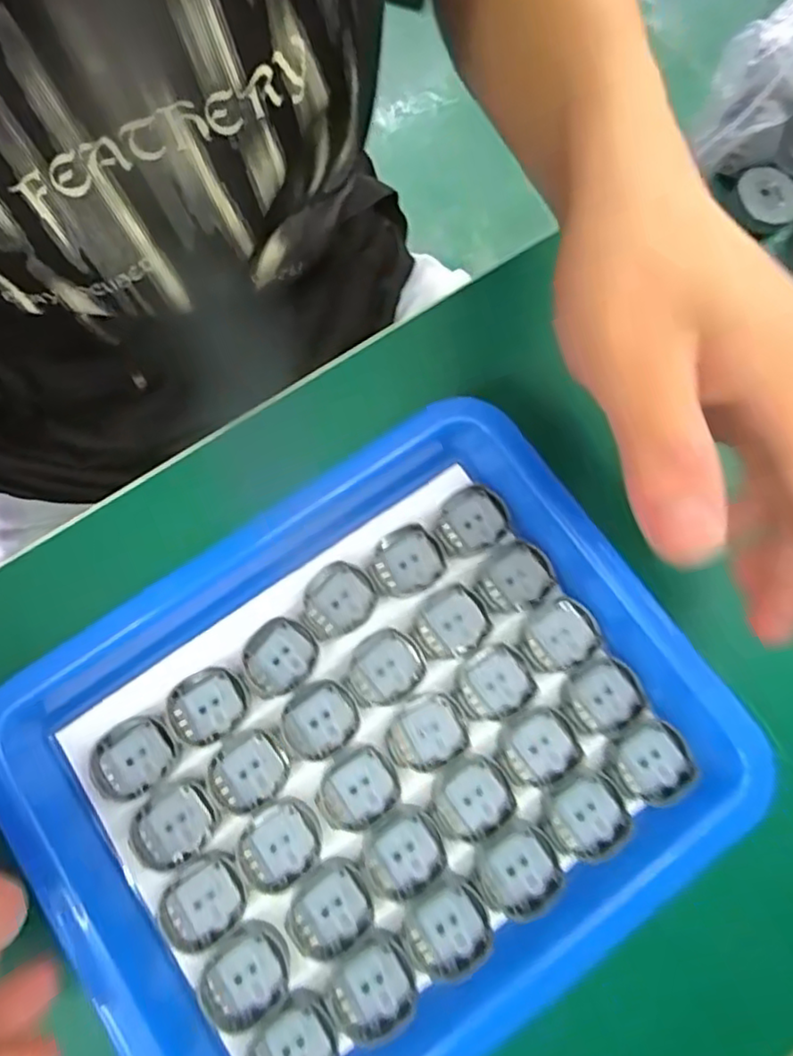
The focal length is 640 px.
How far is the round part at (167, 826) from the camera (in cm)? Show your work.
Endpoints: (136, 853), (210, 804)
Actual size ≈ 3.0 cm
Size in the image = √((210 - 136)² + (853 - 804)²) = 89 px
Depth = focal length × actual size / size in the image = 640 × 3.0 / 89 = 21.6 cm
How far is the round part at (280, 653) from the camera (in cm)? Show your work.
Endpoints: (278, 618), (278, 695)
Actual size ≈ 2.8 cm
Size in the image = 695 - 618 = 77 px
Depth = focal length × actual size / size in the image = 640 × 2.8 / 77 = 23.3 cm
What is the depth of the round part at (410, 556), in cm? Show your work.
Endpoints: (375, 582), (436, 543)
Actual size ≈ 2.7 cm
Size in the image = √((436 - 375)² + (582 - 543)²) = 72 px
Depth = focal length × actual size / size in the image = 640 × 2.7 / 72 = 24.0 cm
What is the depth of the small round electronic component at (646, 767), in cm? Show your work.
Endpoints: (626, 734), (674, 797)
Actual size ≈ 2.7 cm
Size in the image = √((674 - 626)² + (797 - 734)²) = 79 px
Depth = focal length × actual size / size in the image = 640 × 2.7 / 79 = 21.9 cm
